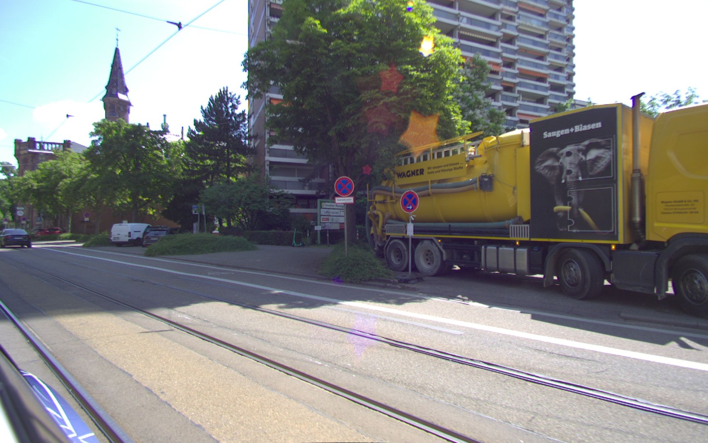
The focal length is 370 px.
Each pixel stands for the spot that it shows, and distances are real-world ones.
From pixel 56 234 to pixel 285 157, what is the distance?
40.0m

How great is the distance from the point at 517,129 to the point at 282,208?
70.9 ft

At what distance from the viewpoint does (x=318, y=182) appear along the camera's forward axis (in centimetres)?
3408

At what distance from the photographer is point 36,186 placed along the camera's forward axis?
4491 centimetres

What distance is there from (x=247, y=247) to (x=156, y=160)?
17.4 m

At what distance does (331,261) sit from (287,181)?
21636 millimetres

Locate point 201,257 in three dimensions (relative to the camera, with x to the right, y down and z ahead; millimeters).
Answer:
(-7521, 1818, 18764)

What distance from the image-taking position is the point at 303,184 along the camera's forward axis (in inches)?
1323

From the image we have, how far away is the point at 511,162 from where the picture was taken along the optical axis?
29.3ft

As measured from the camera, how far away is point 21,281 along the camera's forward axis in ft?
32.9

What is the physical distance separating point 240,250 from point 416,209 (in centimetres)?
1385

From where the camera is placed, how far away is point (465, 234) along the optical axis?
9.79m

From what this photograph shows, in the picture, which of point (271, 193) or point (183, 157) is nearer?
point (271, 193)

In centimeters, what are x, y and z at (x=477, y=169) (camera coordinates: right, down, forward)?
(347, -134, 992)

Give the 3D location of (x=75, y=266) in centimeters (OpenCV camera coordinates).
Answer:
(-1069, 175, 1442)

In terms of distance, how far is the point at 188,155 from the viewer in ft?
112

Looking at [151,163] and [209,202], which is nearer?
[209,202]

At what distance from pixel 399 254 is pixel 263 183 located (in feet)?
66.3

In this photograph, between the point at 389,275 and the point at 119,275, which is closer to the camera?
the point at 389,275

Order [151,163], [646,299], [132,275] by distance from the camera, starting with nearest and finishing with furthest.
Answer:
[646,299] < [132,275] < [151,163]

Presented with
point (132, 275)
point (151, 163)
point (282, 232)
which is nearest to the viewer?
point (132, 275)

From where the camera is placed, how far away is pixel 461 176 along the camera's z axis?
1022 centimetres

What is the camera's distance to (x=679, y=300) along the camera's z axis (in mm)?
6484
